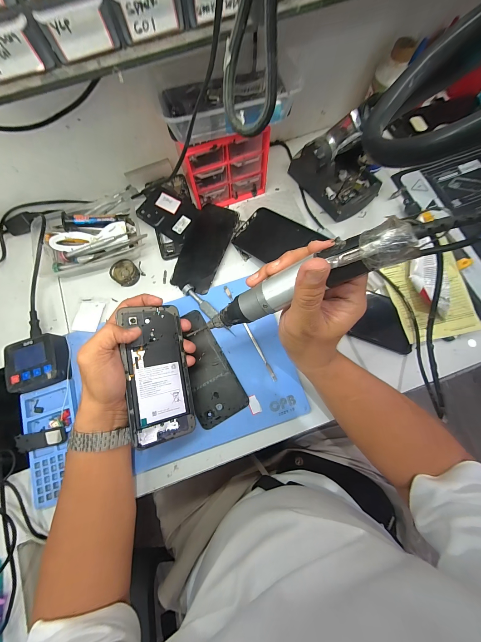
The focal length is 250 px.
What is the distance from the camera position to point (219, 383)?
363 mm

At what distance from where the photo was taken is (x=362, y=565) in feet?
0.814

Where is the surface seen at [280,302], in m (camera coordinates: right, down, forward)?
(0.037, -0.017, 0.232)

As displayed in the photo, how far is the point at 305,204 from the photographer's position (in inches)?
17.56

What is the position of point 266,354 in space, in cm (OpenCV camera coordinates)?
(3.8, 4.9, 37.4)

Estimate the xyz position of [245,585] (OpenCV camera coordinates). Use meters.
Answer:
(0.005, 0.286, 0.275)

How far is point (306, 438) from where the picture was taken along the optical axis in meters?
0.529

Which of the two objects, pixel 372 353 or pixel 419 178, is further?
pixel 419 178

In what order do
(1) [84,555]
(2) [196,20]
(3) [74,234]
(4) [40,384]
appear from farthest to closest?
(3) [74,234] > (4) [40,384] > (1) [84,555] > (2) [196,20]

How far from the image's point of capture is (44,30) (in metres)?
0.189

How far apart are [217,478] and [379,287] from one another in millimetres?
440

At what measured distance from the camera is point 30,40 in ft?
0.627

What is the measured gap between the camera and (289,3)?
0.715 feet

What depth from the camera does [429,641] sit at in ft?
0.574

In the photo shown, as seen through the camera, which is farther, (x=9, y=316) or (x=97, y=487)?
(x=9, y=316)

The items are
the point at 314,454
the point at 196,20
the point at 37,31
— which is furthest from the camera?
the point at 314,454

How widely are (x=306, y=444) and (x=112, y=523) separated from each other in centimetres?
36.0

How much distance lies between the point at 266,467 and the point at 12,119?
62.7 centimetres

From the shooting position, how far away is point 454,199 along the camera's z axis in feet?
1.445

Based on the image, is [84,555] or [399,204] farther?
[399,204]

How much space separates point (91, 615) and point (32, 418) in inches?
9.15

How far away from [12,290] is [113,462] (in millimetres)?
355

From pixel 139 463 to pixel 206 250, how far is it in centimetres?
32.5
